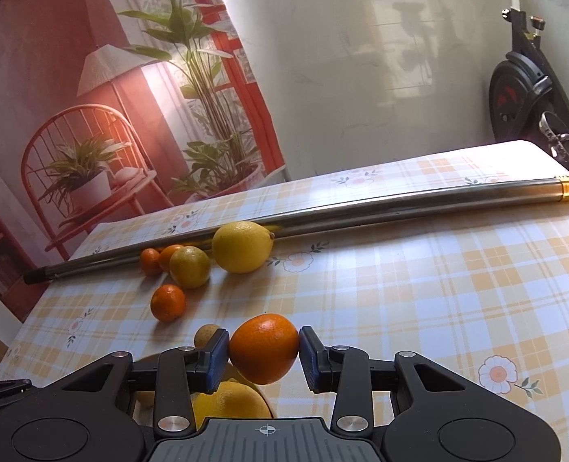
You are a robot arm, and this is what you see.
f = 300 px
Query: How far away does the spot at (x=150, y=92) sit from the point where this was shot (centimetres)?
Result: Its depth is about 86.0 centimetres.
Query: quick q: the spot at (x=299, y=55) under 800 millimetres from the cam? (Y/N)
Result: N
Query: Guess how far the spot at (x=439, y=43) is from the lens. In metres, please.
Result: Roughly 1.025 metres from the viewpoint.
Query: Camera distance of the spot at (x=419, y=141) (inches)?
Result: The camera is 52.4 inches from the spot at (x=419, y=141).
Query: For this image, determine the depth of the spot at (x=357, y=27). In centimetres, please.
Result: It's 105.4 centimetres away.
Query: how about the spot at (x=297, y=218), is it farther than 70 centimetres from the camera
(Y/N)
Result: N
